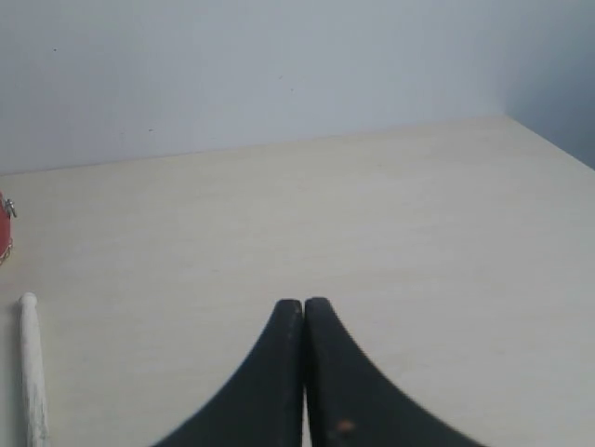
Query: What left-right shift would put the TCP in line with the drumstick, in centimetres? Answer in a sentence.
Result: The lateral move that lines the hand up with the drumstick is 19.0 cm left.
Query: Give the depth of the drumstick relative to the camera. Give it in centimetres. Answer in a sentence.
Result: From the look of it, the drumstick is 33.7 cm from the camera.
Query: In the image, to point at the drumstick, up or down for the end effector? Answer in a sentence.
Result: In the camera picture, the jaws need to travel toward the drumstick by going down.
